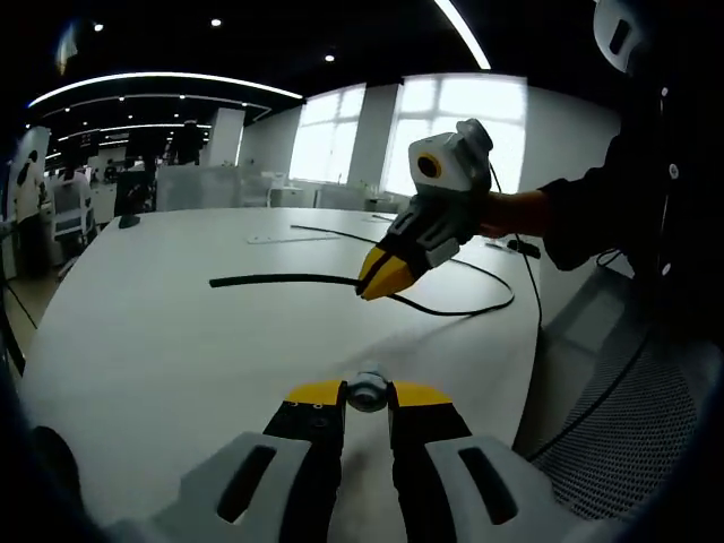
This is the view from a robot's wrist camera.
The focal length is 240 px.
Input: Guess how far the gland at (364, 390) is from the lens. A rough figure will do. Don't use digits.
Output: eleven centimetres
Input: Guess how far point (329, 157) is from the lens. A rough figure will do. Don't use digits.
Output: three hundred seventy-five centimetres
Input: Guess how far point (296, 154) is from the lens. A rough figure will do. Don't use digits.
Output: four hundred forty-one centimetres
